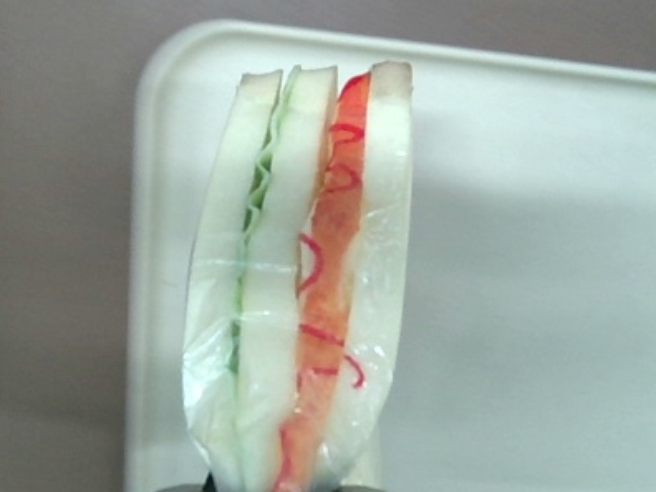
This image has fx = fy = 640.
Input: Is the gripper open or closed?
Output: Hard to tell; it's mostly out of view.
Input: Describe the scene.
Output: A wedge-shaped item with white layers, like a sandwich in clear plastic wrap, is seen close up over a pale tray. Between its layers are a thin wavy green sheet and an orange-red filling with red squiggles. The tray rests on a plain grayish-brown surface.
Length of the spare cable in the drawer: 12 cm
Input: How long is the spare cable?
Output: The spare cable is 12 cm long.
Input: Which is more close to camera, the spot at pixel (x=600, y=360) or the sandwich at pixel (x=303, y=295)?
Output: The sandwich at pixel (x=303, y=295)
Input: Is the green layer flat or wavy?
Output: The green layer is wavy along its edge.
